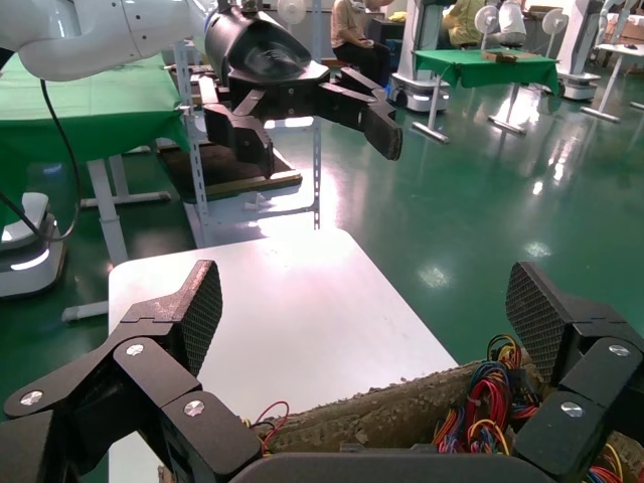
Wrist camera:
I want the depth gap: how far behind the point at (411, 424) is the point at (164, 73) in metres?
1.35 m
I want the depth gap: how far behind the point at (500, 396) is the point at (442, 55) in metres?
2.90 m
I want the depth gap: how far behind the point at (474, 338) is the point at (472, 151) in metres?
1.57 m
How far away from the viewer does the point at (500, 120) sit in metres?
3.86 m
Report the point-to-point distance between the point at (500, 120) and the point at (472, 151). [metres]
0.88 m
